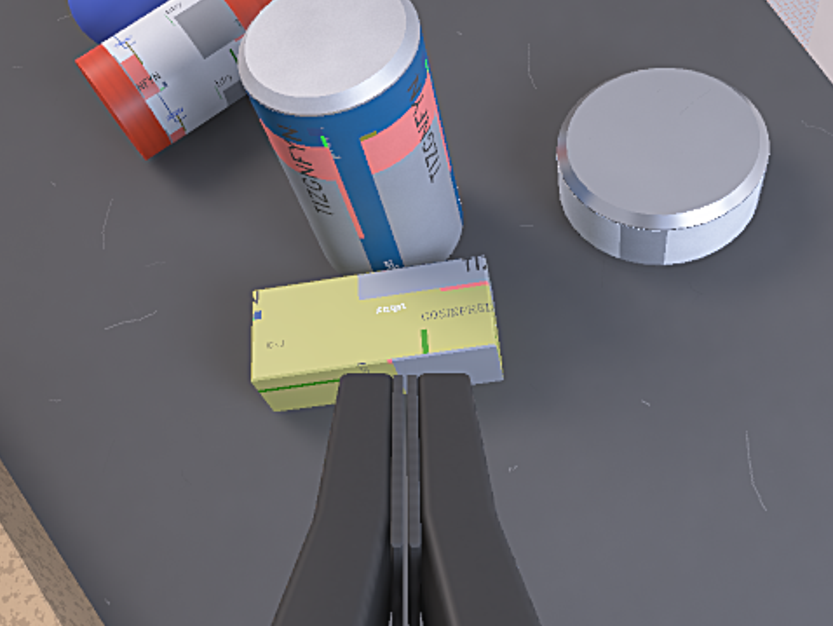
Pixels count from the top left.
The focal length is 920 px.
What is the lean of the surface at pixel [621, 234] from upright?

0°

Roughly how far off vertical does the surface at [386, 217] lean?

0°

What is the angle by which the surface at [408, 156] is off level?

90°

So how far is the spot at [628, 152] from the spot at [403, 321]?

116 millimetres

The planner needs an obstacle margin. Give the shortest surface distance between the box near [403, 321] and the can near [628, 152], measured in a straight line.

46 millimetres

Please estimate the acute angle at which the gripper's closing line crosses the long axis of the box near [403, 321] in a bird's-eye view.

4°

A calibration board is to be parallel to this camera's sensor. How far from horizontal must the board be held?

31°

